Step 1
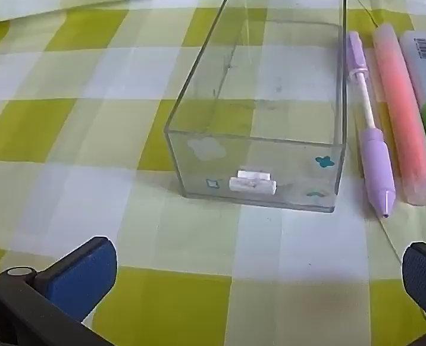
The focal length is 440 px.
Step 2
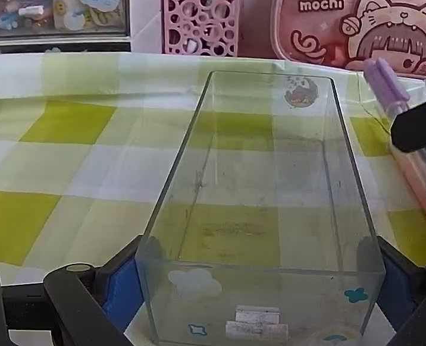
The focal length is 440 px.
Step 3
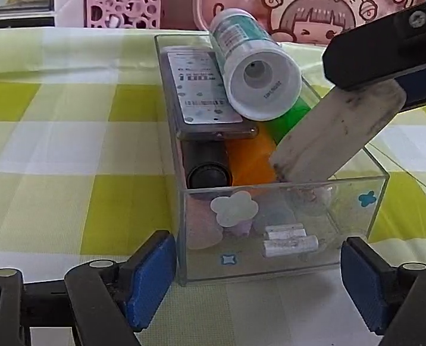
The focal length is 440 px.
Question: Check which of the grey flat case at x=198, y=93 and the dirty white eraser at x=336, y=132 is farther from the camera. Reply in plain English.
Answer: Comparing how far the grey flat case at x=198, y=93 and the dirty white eraser at x=336, y=132 are from the camera, the farther is the grey flat case.

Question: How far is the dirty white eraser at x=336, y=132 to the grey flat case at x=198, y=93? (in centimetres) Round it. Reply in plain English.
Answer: The distance from the dirty white eraser at x=336, y=132 to the grey flat case at x=198, y=93 is 7 cm.

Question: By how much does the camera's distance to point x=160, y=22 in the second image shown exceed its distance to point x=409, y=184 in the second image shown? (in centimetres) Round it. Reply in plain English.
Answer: Taking point x=409, y=184 in the second image shown as the reference, point x=160, y=22 in the second image shown is farther away by 16 cm.

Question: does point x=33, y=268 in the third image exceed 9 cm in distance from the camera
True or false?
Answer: true

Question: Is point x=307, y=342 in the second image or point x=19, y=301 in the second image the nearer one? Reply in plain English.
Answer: For point x=307, y=342 in the second image versus point x=19, y=301 in the second image, closer to the camera is point x=19, y=301 in the second image.

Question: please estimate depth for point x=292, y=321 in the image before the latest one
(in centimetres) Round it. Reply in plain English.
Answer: The depth of point x=292, y=321 in the image before the latest one is 13 cm.

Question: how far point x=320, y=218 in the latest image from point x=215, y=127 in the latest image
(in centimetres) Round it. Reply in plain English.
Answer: The actual distance between point x=320, y=218 in the latest image and point x=215, y=127 in the latest image is close to 5 cm.

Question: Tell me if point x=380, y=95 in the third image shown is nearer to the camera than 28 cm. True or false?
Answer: true

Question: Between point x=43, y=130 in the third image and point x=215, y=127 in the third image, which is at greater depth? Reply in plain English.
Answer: Between point x=43, y=130 in the third image and point x=215, y=127 in the third image, the one lying at greater depth is point x=43, y=130 in the third image.

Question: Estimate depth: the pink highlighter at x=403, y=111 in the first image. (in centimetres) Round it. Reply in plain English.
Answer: The z-distance from the camera to the pink highlighter at x=403, y=111 in the first image is 22 cm.

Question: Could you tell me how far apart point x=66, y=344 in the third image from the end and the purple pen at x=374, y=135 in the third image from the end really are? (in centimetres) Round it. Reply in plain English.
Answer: In the real scene, point x=66, y=344 in the third image from the end and the purple pen at x=374, y=135 in the third image from the end are separated by 18 cm, point to point.

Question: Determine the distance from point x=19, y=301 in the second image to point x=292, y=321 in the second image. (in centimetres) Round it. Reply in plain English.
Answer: A straight line from point x=19, y=301 in the second image to point x=292, y=321 in the second image would be 8 cm long.

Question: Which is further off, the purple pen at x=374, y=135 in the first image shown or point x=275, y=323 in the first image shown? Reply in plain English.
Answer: When the purple pen at x=374, y=135 in the first image shown and point x=275, y=323 in the first image shown are compared by camera distance, the farther is the purple pen at x=374, y=135 in the first image shown.

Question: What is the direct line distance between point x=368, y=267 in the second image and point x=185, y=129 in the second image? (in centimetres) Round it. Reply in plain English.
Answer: The Euclidean distance from point x=368, y=267 in the second image to point x=185, y=129 in the second image measures 20 cm.

